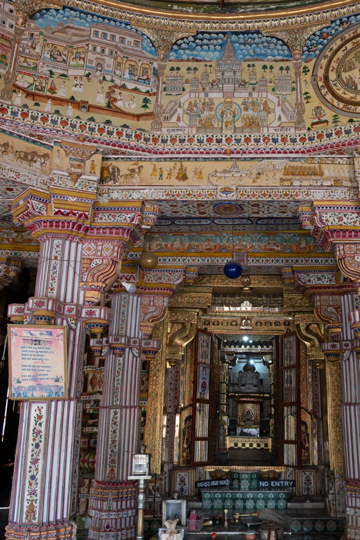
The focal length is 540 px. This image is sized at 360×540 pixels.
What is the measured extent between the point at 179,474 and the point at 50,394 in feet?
25.1

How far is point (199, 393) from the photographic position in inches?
571

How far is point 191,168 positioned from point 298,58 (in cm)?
234

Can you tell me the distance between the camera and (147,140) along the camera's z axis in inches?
309

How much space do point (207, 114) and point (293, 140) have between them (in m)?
1.33

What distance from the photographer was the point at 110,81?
26.3ft

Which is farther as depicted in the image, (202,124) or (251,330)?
(251,330)

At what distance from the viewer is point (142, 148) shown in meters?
7.81

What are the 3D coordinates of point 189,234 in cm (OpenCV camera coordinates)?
(22, -74, 1095)

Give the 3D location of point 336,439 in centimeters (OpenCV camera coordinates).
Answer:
(374, 402, 1256)

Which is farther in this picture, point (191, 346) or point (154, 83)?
point (191, 346)

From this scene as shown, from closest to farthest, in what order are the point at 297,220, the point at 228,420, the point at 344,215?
the point at 344,215, the point at 297,220, the point at 228,420

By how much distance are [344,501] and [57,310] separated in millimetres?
8528

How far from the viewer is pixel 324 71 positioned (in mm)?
7767

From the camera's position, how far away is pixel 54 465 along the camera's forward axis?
7133mm

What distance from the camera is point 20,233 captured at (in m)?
10.9

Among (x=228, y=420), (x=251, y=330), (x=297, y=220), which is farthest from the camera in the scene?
(x=228, y=420)

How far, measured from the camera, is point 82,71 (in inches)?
313

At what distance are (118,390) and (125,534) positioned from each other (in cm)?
264

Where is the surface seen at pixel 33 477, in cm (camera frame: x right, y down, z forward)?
(-181, 260, 705)

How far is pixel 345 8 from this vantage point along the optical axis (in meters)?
7.62

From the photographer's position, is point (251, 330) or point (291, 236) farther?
point (251, 330)

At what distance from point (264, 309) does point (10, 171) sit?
8855 millimetres
